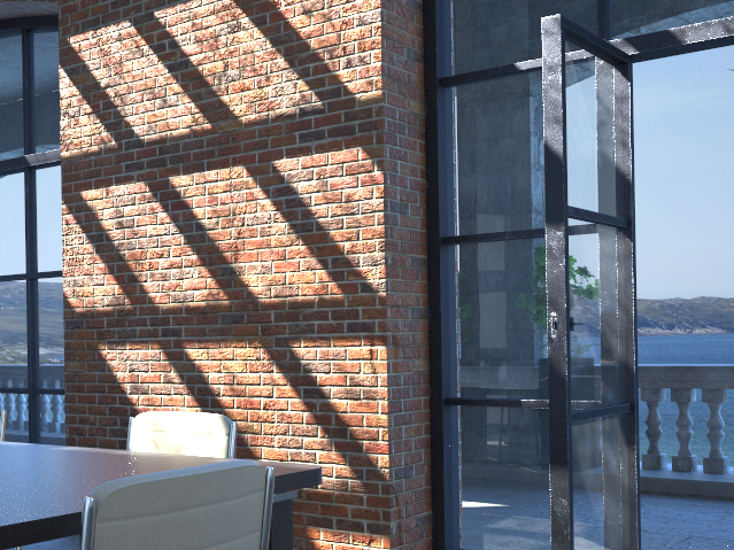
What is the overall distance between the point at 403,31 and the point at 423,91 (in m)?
0.32

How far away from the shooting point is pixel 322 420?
5.16 m

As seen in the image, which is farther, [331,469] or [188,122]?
[188,122]

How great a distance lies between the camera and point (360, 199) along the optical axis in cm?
508

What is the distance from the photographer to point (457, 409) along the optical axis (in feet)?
17.3

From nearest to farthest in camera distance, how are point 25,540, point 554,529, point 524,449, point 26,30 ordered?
point 25,540 → point 554,529 → point 524,449 → point 26,30

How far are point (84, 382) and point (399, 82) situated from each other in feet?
8.89

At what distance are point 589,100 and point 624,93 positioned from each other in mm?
395

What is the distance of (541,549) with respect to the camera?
196 inches

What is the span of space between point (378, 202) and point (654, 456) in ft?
13.7

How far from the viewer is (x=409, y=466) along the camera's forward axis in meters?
5.07

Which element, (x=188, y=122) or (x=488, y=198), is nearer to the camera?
(x=488, y=198)

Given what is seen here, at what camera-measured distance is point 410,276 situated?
5171mm

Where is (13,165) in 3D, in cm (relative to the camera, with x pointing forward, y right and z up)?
(733, -257, 79)

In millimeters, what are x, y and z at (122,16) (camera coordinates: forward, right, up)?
(6111, -1462, 1540)

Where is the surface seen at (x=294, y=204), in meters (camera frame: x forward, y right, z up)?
(5.31, -0.38, 0.36)

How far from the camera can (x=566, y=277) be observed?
409 centimetres

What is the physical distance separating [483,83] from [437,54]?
288 mm

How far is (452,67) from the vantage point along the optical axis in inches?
212

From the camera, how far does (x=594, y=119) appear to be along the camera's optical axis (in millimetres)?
4493

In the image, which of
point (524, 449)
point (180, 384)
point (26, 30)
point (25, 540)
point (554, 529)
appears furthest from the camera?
point (26, 30)

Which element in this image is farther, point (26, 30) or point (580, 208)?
point (26, 30)

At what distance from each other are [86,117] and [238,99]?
1245 millimetres
